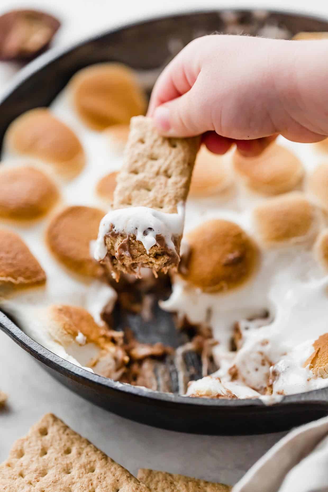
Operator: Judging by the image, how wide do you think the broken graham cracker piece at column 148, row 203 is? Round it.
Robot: Looks like 3cm.
